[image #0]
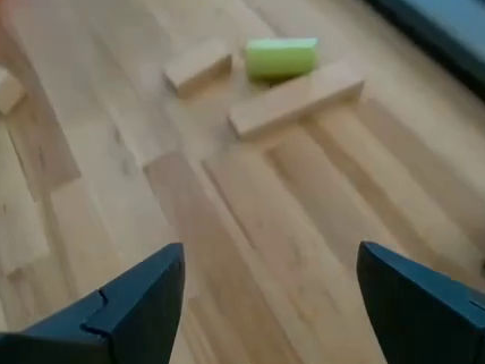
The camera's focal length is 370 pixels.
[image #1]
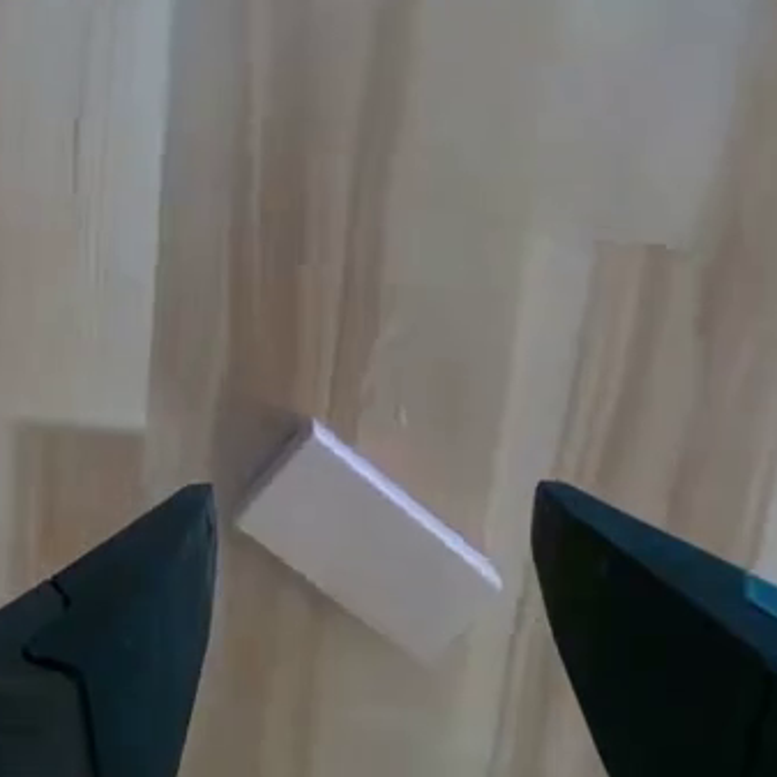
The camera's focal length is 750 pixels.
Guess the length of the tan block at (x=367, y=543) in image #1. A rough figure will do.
Around 6 centimetres, longest side.
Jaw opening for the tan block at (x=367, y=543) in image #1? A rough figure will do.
My estimate is 3 centimetres.
